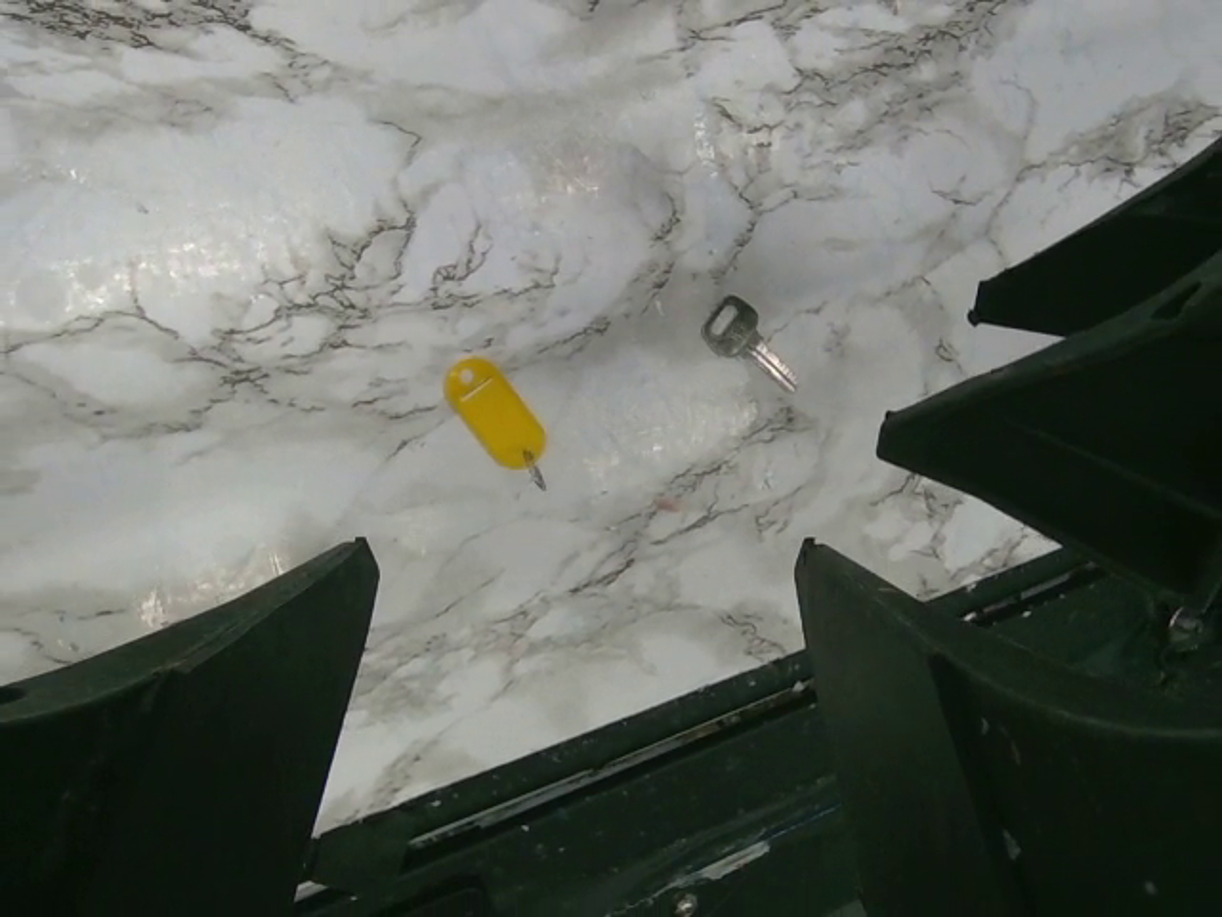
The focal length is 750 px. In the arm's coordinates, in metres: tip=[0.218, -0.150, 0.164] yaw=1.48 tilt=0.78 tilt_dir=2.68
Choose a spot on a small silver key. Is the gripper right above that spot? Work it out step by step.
Small silver key: at (732, 335)
Going straight down, the gripper lands at: (468, 456)
Gap right in the image ≈ 0.112 m
Gap up in the image ≈ 0.046 m
Image right, in the arm's axes = (cos(yaw), sin(yaw)) = (cos(1.48), sin(1.48)) = (0.091, 0.996)
Image up, in the arm's axes = (-sin(yaw), cos(yaw)) = (-0.996, 0.091)
Move = gap right * image right + gap up * image up = 0.112 * (0.091, 0.996) + 0.046 * (-0.996, 0.091) = (-0.036, 0.116) m
Goal = tip + move = (0.218, -0.150) + (-0.036, 0.116) = (0.182, -0.034) m
Length of the move = sqrt((-0.036)^2 + 0.116^2) = 0.121 m
Lined up (within 0.02 m)? 0.121 >= 0.02, so no
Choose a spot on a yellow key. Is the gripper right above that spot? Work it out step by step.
Yellow key: at (482, 396)
Going straight down, the gripper lands at: (468, 456)
Gap right in the image ≈ 0.006 m
Gap up in the image ≈ 0.023 m
Image right, in the arm's axes = (cos(yaw), sin(yaw)) = (cos(1.48), sin(1.48)) = (0.091, 0.996)
Image up, in the arm's axes = (-sin(yaw), cos(yaw)) = (-0.996, 0.091)
Move = gap right * image right + gap up * image up = 0.006 * (0.091, 0.996) + 0.023 * (-0.996, 0.091) = (-0.022, 0.008) m
Goal = tip + move = (0.218, -0.150) + (-0.022, 0.008) = (0.196, -0.142) m
Length of the move = sqrt((-0.022)^2 + 0.008^2) = 0.023 m
Lined up (within 0.02 m)? 0.023 >= 0.02, so no
